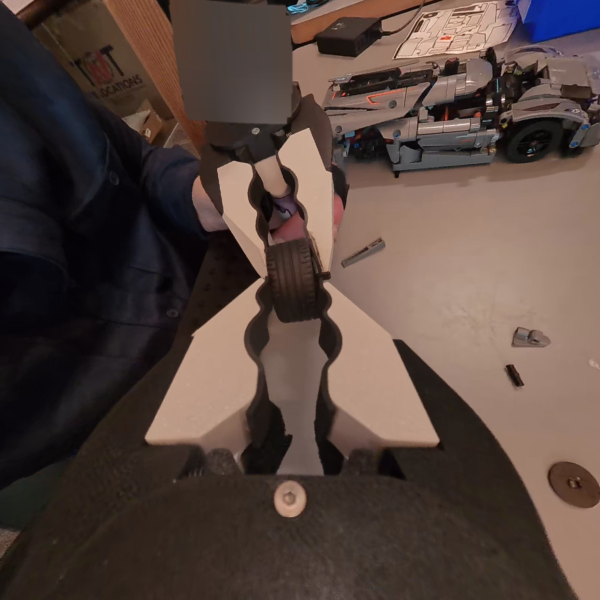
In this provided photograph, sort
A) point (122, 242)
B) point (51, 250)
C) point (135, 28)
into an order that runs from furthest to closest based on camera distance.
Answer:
point (135, 28), point (122, 242), point (51, 250)

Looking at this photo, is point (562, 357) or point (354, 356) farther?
point (562, 357)

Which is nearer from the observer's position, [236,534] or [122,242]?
[236,534]

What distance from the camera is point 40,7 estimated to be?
0.53 metres

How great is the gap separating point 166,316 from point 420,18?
669mm

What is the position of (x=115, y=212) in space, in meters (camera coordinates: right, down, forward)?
(-0.194, -0.091, 0.286)

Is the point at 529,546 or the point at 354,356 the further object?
the point at 354,356

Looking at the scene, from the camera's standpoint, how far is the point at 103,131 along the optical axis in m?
0.28

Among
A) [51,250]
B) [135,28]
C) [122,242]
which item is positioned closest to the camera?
[51,250]

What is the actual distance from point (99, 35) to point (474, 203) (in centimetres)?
295.3

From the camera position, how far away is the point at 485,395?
0.21 m

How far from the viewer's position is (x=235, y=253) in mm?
323

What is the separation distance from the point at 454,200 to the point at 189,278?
0.32 m

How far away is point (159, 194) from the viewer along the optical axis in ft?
1.10

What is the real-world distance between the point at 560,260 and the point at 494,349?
0.10m

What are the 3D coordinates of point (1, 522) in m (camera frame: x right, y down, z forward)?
(-0.406, 0.302, 0.352)

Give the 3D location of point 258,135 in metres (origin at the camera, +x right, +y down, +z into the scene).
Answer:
(-0.029, -0.112, 0.191)

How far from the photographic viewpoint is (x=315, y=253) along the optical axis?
0.15 m

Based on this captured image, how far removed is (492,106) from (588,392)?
10.79 inches

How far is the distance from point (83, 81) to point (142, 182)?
9.756 ft

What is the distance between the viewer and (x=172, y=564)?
4.0 centimetres

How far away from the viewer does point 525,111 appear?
26.8 centimetres

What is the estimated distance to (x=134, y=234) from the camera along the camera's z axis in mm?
310
